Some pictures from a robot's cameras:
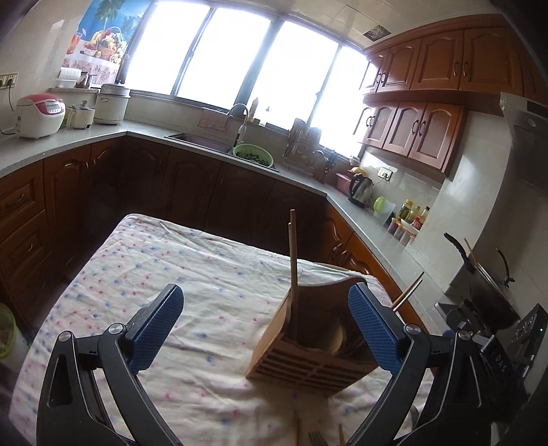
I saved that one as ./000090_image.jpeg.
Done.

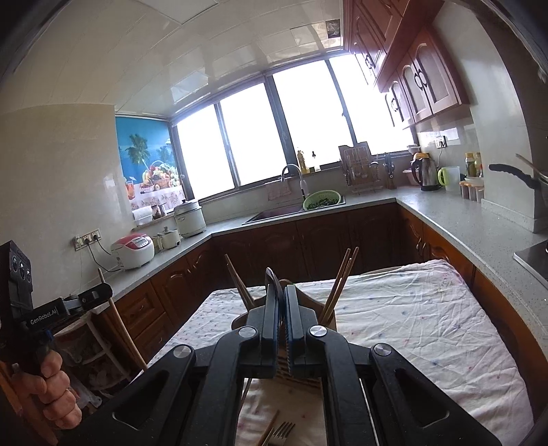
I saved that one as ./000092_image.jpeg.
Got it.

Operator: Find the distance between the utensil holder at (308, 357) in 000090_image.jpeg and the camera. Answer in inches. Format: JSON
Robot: {"result_in": 7.8}
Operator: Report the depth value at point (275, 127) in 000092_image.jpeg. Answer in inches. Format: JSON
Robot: {"result_in": 79.0}
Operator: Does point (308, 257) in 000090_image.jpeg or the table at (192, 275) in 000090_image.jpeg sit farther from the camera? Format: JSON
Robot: {"result": "point (308, 257) in 000090_image.jpeg"}
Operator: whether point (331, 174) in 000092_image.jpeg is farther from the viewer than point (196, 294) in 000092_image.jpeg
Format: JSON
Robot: {"result": true}
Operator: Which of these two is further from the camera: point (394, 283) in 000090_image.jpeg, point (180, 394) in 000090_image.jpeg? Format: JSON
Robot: {"result": "point (394, 283) in 000090_image.jpeg"}
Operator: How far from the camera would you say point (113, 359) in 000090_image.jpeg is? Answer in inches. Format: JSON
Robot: {"result_in": 1.9}
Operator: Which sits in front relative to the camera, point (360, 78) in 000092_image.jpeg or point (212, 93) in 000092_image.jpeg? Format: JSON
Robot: {"result": "point (360, 78) in 000092_image.jpeg"}
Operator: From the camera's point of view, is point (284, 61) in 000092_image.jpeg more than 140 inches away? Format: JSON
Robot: {"result": false}
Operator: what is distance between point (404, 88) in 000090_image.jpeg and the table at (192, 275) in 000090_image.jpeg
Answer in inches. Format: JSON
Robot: {"result_in": 59.7}
